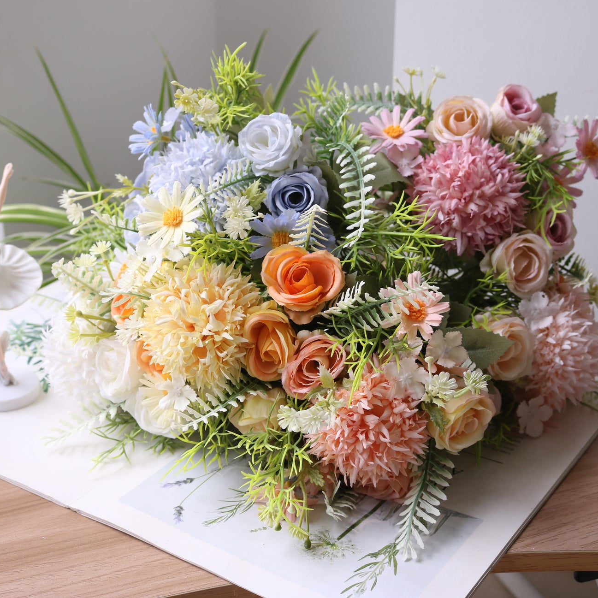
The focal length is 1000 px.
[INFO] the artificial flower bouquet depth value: 0.617 metres
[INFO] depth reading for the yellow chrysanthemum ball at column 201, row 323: 0.622 metres
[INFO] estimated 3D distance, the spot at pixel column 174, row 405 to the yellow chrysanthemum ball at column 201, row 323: 0.059 metres
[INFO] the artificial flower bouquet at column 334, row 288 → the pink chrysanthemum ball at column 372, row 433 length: 0.091 metres
